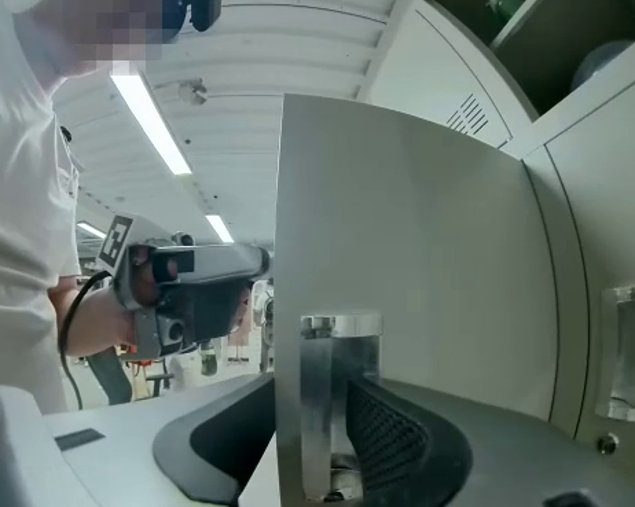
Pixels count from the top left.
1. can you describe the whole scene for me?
a gripper with two dark fingers is at a grey cabinet door that stands open, with a shiny metal handle fitting between them. on the left, a person in a white t-shirt with a blurred face holds a bulky device with a black and white marker on it. the room behind has a white ceiling with long strip lights.
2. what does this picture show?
a gripper's dark fingers at the metal handle of an open grey cabinet door, with a person in a white t-shirt holding a device on the left.
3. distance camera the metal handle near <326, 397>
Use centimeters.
roughly 8.6 cm
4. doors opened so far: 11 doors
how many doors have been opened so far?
11 doors have been opened so far.
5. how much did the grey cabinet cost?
can't tell from the photo
